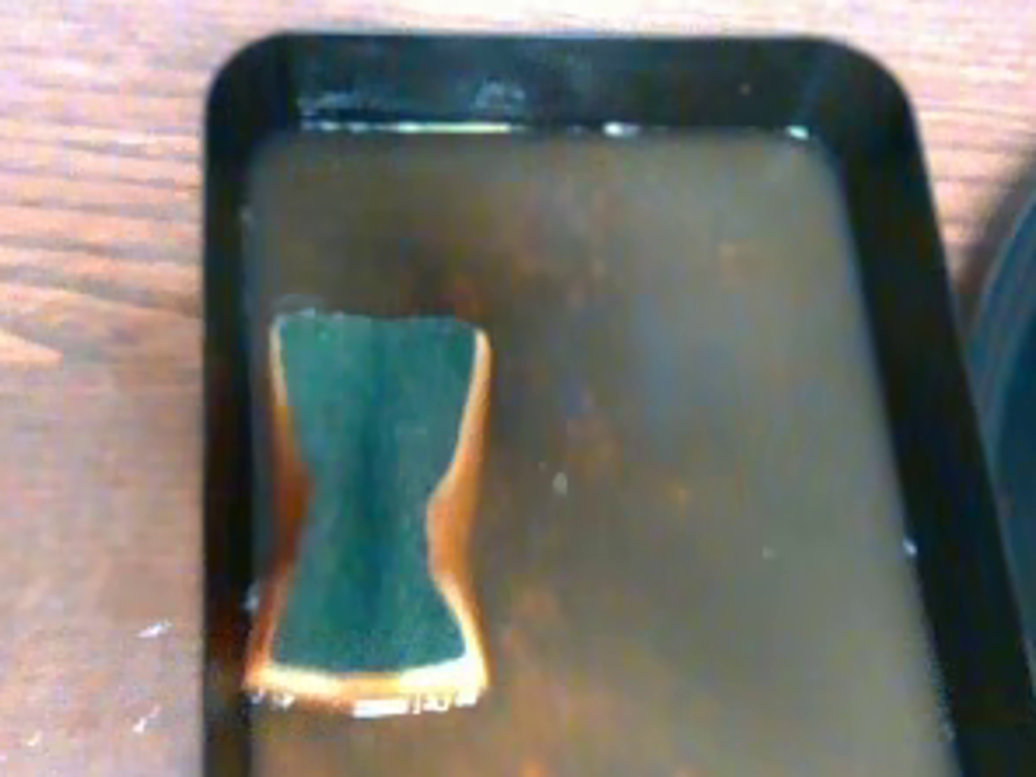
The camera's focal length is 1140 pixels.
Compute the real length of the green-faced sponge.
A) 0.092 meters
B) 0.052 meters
A
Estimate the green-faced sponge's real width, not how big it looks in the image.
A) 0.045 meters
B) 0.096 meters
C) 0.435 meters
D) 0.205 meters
A
